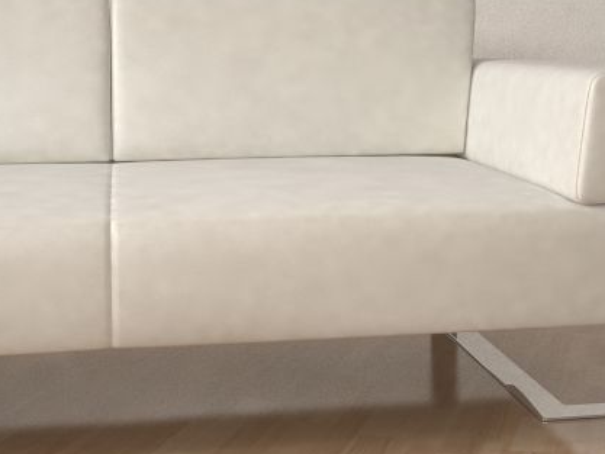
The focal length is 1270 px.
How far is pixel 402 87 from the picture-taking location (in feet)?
8.12

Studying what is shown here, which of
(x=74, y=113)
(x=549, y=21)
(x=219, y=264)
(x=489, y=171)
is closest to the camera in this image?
(x=219, y=264)

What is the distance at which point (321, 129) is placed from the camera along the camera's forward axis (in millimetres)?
2453

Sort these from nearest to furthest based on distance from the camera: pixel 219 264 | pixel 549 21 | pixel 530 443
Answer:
1. pixel 219 264
2. pixel 530 443
3. pixel 549 21

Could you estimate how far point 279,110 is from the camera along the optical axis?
244cm

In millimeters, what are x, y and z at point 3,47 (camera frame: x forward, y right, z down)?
(2379, -557, -337)

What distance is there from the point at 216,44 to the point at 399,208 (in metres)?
0.70

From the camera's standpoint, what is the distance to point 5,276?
5.93 feet

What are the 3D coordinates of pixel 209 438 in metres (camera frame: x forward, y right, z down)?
(2.06, -0.14, 0.33)

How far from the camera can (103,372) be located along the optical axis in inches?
96.8

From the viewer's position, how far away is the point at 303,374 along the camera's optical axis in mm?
2415

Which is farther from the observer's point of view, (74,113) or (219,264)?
(74,113)

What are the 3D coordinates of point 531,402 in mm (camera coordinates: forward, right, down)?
(2200, 392, 297)

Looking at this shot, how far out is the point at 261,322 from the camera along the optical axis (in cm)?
187

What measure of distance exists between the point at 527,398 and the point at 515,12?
1764mm

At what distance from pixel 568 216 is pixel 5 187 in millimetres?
868

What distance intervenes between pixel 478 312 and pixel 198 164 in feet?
2.12

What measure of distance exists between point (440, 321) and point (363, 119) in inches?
26.0

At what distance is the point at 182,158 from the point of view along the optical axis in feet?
7.97

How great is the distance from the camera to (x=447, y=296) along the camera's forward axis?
1.90 metres

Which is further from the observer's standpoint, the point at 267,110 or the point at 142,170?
the point at 267,110

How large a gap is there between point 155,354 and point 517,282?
3.01 ft

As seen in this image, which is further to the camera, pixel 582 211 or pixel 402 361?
pixel 402 361
